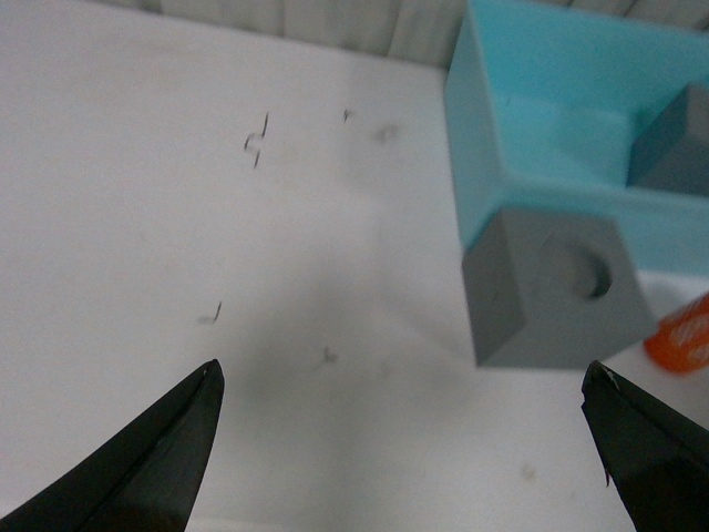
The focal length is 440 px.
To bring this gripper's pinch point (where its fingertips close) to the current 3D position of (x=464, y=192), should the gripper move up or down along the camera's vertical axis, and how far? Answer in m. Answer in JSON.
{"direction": "up", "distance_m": 0.093}

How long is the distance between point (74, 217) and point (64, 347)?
120 mm

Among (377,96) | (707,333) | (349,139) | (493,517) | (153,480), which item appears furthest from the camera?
(377,96)

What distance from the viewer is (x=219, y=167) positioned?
1.357 ft

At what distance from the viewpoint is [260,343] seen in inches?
12.81

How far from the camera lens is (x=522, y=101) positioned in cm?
51.1

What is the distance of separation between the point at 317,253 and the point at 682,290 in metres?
0.34

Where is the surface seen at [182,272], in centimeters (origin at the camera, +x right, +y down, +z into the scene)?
(-13.6, 0.0, 35.0)

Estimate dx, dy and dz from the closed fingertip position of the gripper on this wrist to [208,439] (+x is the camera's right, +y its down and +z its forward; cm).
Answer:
(-3.9, 1.4, -0.9)

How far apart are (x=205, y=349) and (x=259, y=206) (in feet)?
0.46

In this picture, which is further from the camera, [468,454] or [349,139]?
[349,139]

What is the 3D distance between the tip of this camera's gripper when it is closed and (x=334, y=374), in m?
0.23

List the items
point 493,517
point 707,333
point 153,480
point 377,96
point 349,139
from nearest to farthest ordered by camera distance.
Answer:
1. point 153,480
2. point 493,517
3. point 707,333
4. point 349,139
5. point 377,96

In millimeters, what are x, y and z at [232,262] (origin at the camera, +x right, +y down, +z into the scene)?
(-99, -8, 361)

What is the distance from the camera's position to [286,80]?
1.627 ft

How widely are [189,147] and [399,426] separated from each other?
12.49 inches

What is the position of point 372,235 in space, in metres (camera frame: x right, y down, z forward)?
(0.017, -0.033, 0.392)

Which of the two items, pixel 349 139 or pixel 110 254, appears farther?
pixel 349 139

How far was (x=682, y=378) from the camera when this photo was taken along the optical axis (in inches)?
13.93

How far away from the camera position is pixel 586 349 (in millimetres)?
298

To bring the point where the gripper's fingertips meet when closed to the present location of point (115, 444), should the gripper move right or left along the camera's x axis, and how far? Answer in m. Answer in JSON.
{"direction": "left", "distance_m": 0.048}

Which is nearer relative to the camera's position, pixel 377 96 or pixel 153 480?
pixel 153 480

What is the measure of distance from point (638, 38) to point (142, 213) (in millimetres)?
518

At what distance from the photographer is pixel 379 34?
0.49m

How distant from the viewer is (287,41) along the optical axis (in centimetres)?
50.7

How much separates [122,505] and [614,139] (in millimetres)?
593

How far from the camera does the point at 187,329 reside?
324 millimetres
